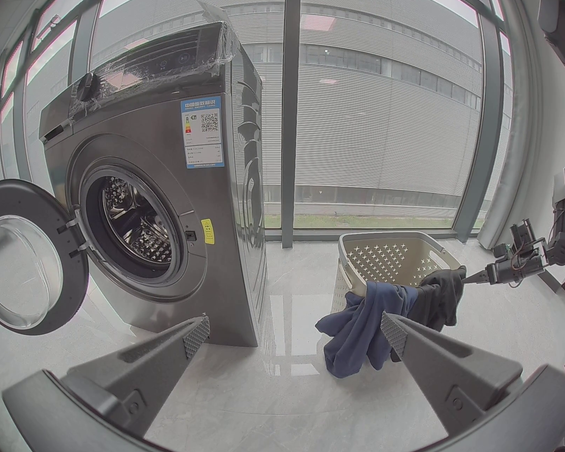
**Question:** Is the grey washing machine located at [165, 169] further back in the scene than the drum located at [133, 228]?
**Answer:** No

**Question:** Can you see whether point [292, 58] or point [239, 227] is farther from the camera?
**Answer:** I think point [292, 58].

**Question:** Report the point-to-point distance between point [239, 227] and point [354, 165]. Measure in centimetres.
**Answer:** Estimated: 95.2 centimetres.

**Question:** Estimate how far from the lens point [255, 247] is. Measure in centimetres.
**Answer:** Point [255, 247] sits about 54.3 centimetres away.

